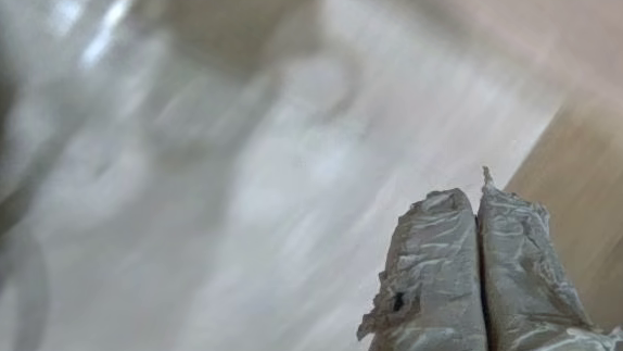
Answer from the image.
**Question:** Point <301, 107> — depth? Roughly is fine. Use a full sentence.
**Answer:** Point <301, 107> is at a depth of 27 in.

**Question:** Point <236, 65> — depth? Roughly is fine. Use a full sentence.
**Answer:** Point <236, 65> is at a depth of 26 in.

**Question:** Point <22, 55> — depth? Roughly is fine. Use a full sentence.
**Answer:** Point <22, 55> is at a depth of 26 in.

